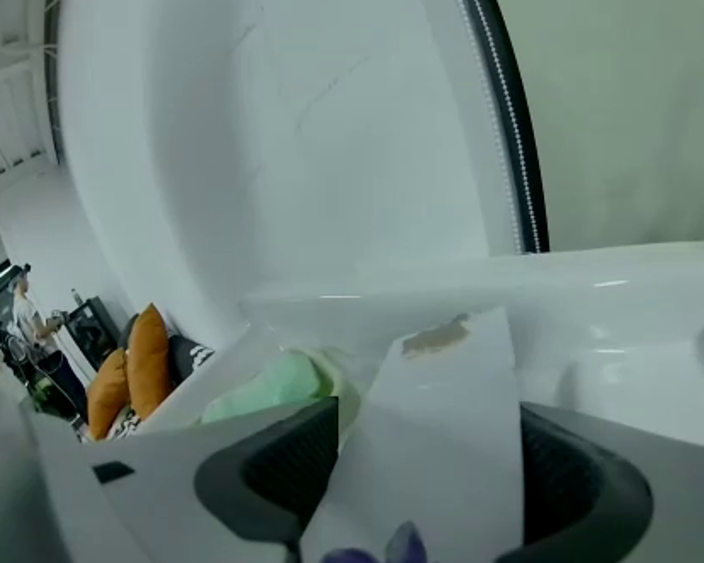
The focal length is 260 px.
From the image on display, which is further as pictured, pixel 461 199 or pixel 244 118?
pixel 244 118

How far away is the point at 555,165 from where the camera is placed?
7.58 inches

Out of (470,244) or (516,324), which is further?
(470,244)

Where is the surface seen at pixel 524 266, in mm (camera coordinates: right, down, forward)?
(83, -7, 107)

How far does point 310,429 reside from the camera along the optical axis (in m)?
0.099

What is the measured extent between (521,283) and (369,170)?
99 mm

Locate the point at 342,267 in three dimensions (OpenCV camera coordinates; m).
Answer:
(-0.007, -0.010, 0.190)

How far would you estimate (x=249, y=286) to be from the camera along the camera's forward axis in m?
0.300

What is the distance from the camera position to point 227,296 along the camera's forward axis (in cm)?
36.7

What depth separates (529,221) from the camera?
9.54 inches

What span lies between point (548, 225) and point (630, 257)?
0.187 m

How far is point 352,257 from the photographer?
0.179 meters

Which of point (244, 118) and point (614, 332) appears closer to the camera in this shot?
point (614, 332)

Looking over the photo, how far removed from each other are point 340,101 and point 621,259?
0.163m

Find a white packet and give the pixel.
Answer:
(427, 449)

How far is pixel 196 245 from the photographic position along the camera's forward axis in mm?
340

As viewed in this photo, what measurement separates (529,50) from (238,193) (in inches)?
11.76

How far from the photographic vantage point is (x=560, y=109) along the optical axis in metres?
0.164
